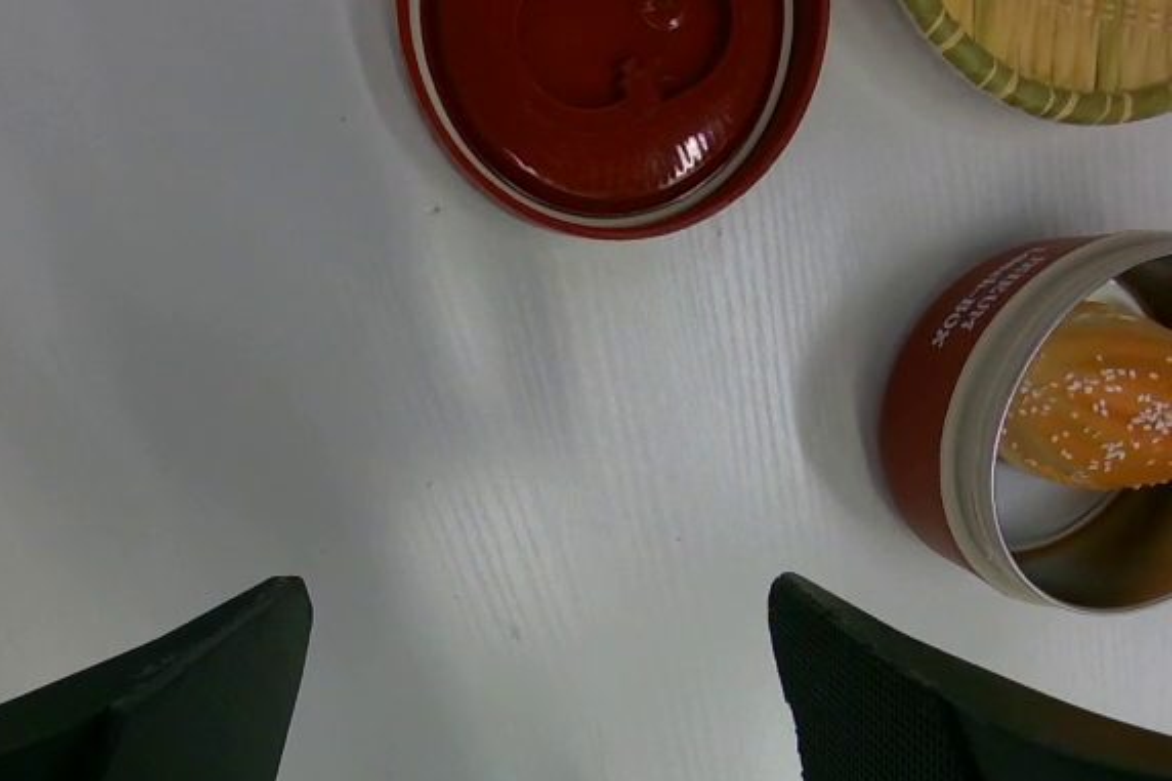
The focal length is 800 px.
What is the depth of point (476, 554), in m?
0.259
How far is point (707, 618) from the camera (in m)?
0.281
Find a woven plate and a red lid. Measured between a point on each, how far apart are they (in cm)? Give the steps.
Woven plate: pixel (1086, 62), depth ~ 23.5 cm
Red lid: pixel (609, 117), depth ~ 22.2 cm
Gap across the image ~ 14.5 cm
Depth gap = 23.5 - 22.2 = 1.3 cm
Straight-line distance = sqrt(gap across the image**2 + depth gap**2) = sqrt(14.5**2 + 1.3**2) = 14.6 cm
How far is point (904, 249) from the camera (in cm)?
25.7
